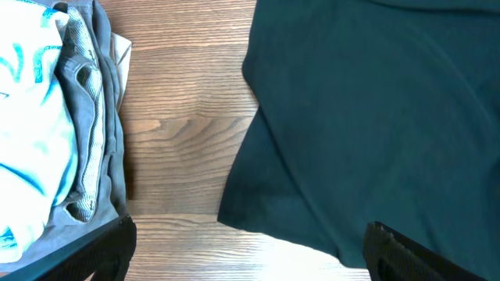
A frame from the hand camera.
### Moving forward 300 millimetres along where it's aimed, does the hand stay short of the garment located at (370, 147)? Format: JSON
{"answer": false}

### How much do the fingers need to go left or right to get in line with the garment located at (370, 147)? Give it in millimetres. Format: JSON Count right as positive.
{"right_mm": 148}

